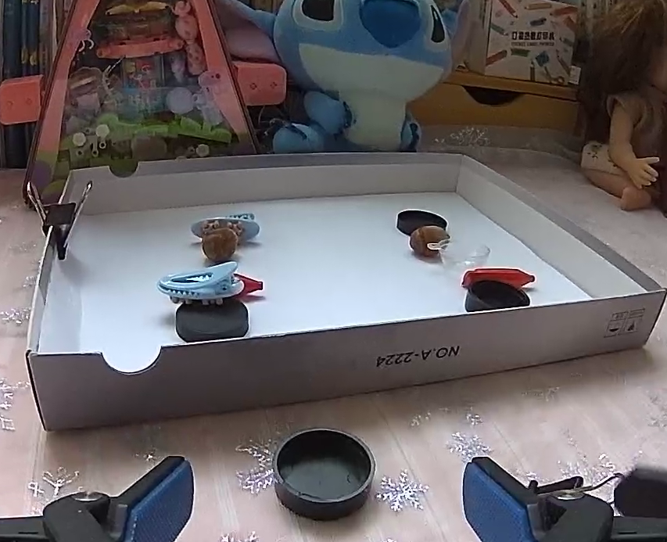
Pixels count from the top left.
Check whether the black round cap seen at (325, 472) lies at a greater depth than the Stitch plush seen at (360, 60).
Nope.
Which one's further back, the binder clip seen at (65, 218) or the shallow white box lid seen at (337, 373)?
I think the binder clip.
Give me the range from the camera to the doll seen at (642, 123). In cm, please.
Close to 54.1 cm.
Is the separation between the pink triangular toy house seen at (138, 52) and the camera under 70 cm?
Yep.
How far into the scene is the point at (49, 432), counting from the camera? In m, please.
Somewhere near 0.194 m.
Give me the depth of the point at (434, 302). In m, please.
It's about 0.306 m away.
